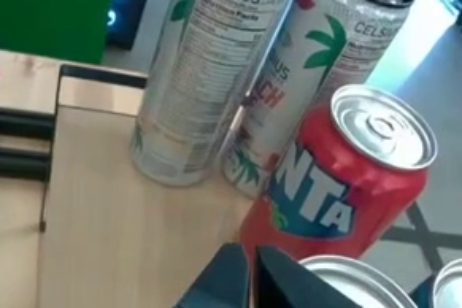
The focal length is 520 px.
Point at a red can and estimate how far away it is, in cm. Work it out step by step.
Pixel: (346, 181)
Edge pixels: (286, 154), (395, 219)
Span in the image = sqrt((395 - 286)^2 + (219 - 154)^2) = 127 px
Real span ≈ 5.9 cm
Depth = focal length * real span / span in the image = 520 * 5.9 / 127 = 24.2 cm
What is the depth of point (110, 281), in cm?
27.9
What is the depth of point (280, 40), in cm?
27.8
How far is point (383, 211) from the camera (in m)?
0.235
